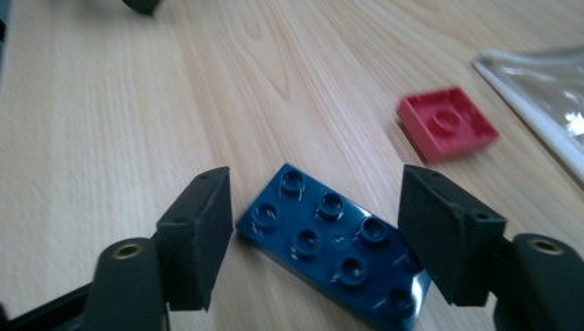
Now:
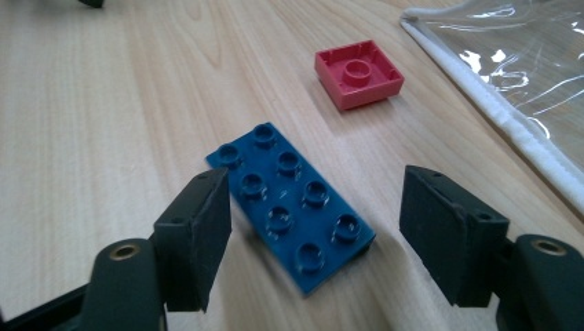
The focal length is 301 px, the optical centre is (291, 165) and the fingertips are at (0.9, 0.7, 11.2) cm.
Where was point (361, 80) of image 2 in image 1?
[449, 131]
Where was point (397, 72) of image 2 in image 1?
[493, 129]
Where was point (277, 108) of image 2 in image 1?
[357, 152]
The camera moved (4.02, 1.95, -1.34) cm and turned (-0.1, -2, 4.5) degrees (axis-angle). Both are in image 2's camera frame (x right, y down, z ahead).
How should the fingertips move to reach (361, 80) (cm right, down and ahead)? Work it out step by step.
Match in image 1: (449, 131)
Lens distortion: small
Corrected for the turn = (449, 131) rotated by (0.1, 2, -4.5) degrees = (459, 117)
Parallax in x = 459 - 361 = 98 px
Pixels from centre = 459 - 291 = 168 px
Depth = (focal length · move right - pixels from centre · move ahead) / parallax = (301 · 4.02 - 168 · (-1.34)) / 98 = (1210.02 - (-225.12)) / 98 = 1435.14 / 98 = 14.6 cm
Right of the camera = (x - centre x) · depth / focal length = (361 - 291) · 14.6 / 301 = 3.4 cm
Down from the camera = (y - centre y) · depth / focal length = (80 - 165) · 14.6 / 301 = -4.1 cm
From the fingertips = (right, down, depth) - fingertips = (3.4, -4.1, 14.6) - (0.9, 0.7, 11.2) = (2.5, -4.8, 3.4) cm
Would the fingertips close on that exact spot? no
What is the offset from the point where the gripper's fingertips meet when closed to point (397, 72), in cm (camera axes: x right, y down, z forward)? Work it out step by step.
Match in image 1: (493, 129)
Lens distortion: small
Corrected for the turn = (493, 129) rotated by (0.1, 2, -4.5) degrees = (505, 111)
Parallax in x = 505 - 397 = 108 px
Pixels from centre = 505 - 291 = 214 px
Depth = (focal length · move right - pixels from centre · move ahead) / parallax = (301 · 4.02 - 214 · (-1.34)) / 108 = (1210.02 - (-286.76)) / 108 = 1496.78 / 108 = 13.9 cm
Right of the camera = (x - centre x) · depth / focal length = (397 - 291) · 13.9 / 301 = 4.9 cm
Down from the camera = (y - centre y) · depth / focal length = (72 - 165) · 13.9 / 301 = -4.3 cm
From the fingertips = (right, down, depth) - fingertips = (4.9, -4.3, 13.9) - (0.9, 0.7, 11.2) = (4.0, -5.0, 2.7) cm
Would the fingertips close on that exact spot? no
